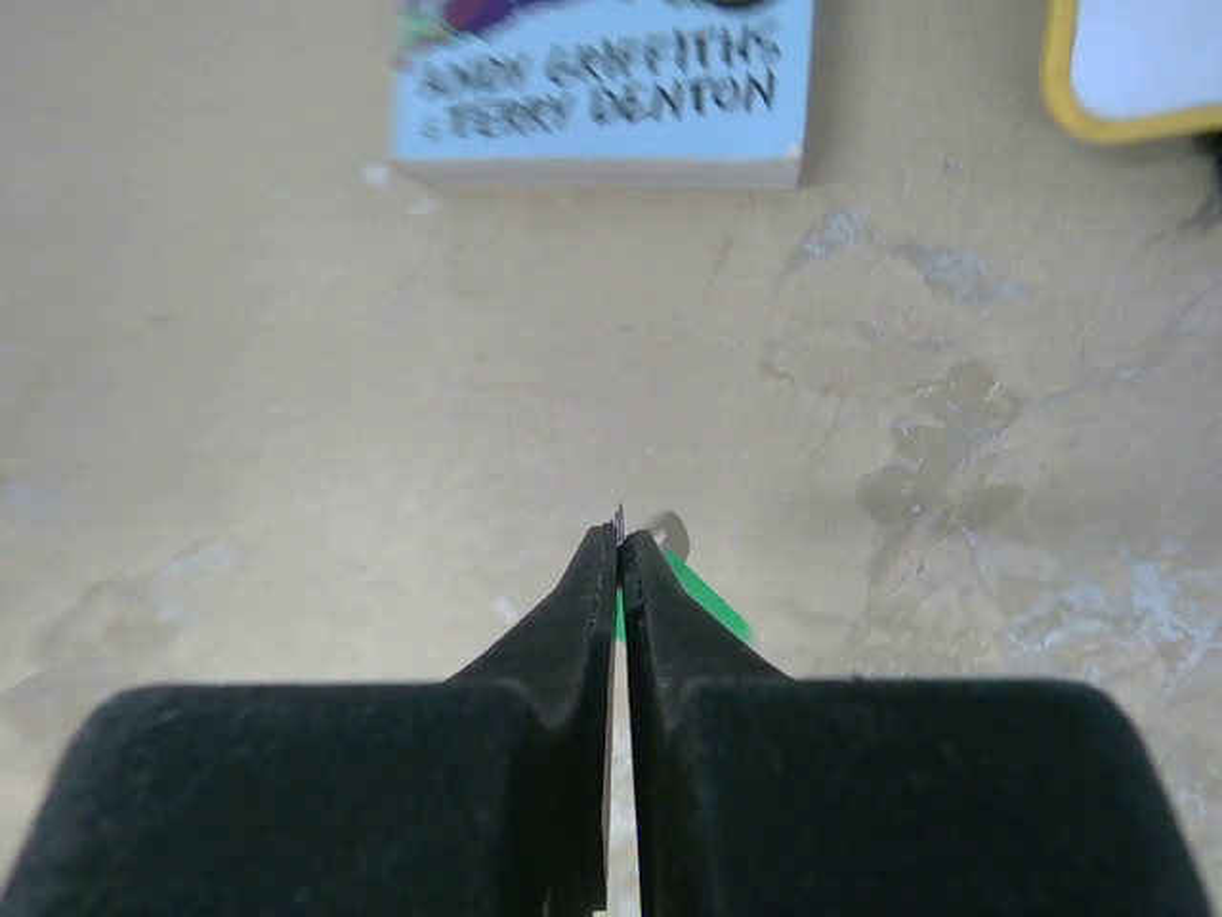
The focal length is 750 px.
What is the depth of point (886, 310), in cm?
23.3
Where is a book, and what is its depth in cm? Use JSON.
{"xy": [516, 90], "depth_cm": 23.1}
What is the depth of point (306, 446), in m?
0.26
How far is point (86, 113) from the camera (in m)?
0.28
